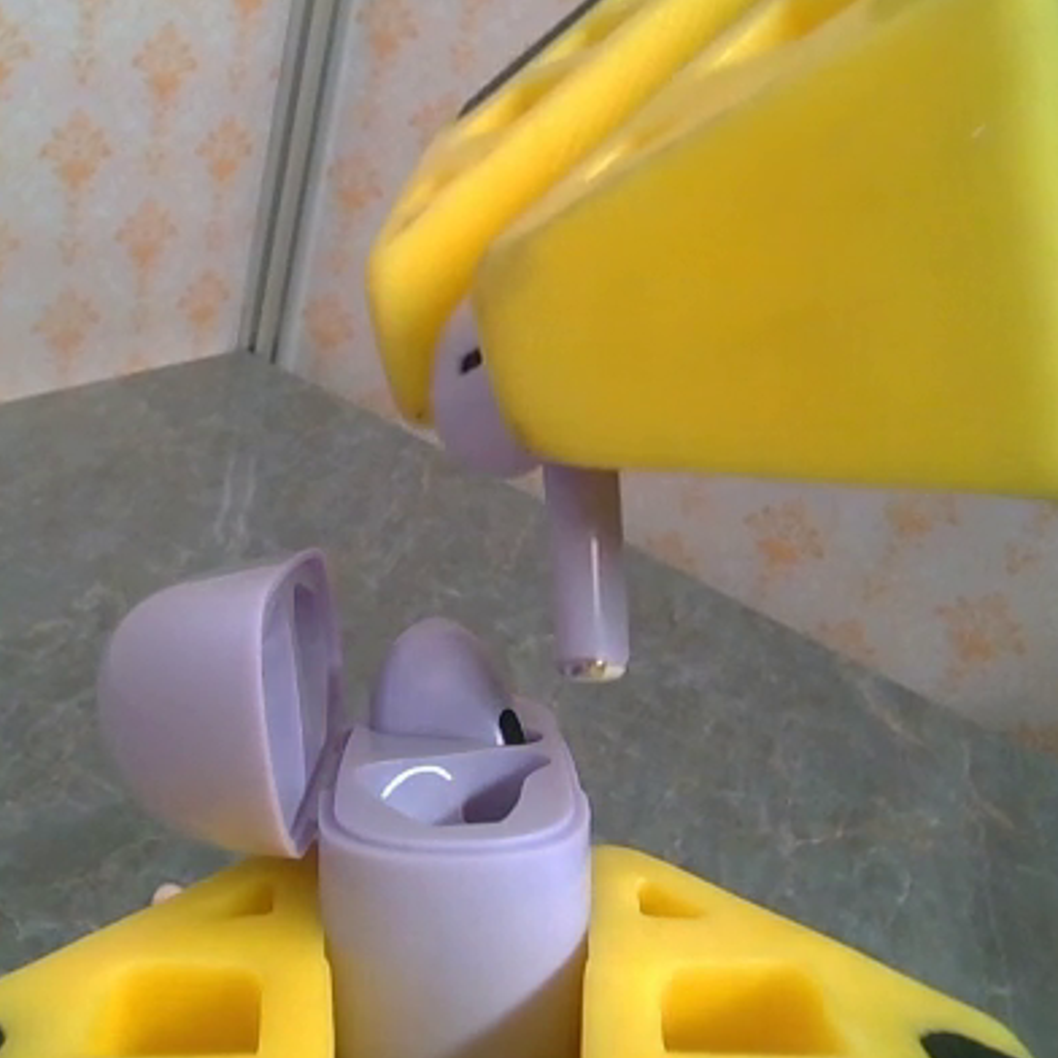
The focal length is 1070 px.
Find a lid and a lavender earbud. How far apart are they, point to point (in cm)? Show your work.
Lid: pixel (219, 684), depth ≈ 7.1 cm
Lavender earbud: pixel (592, 608), depth ≈ 8.0 cm
Gap in the image plane ≈ 2.7 cm
Depth gap = 8.0 − 7.1 = 0.9 cm
Straight-line distance = √(gap in the image plane² + depth gap²) = √(2.7² + 0.9²) = 2.8 cm
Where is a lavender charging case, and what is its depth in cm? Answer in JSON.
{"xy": [441, 805], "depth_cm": 7.8}
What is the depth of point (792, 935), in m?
0.072
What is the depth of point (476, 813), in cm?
7.9
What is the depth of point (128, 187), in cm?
77.4
